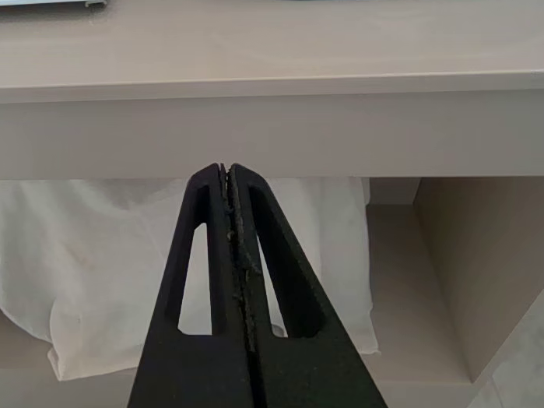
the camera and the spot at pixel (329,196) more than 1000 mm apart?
nope
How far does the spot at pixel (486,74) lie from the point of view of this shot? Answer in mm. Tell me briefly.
It's about 379 mm away.
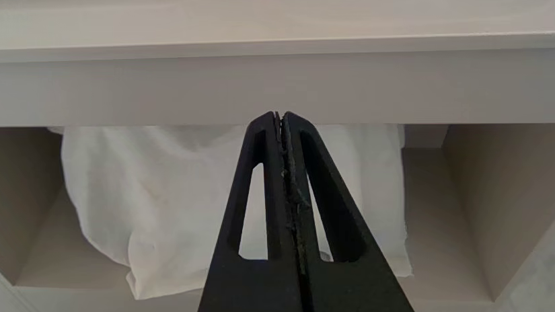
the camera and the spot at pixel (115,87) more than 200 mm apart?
yep
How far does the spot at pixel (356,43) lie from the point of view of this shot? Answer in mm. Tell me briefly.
It's about 365 mm away.
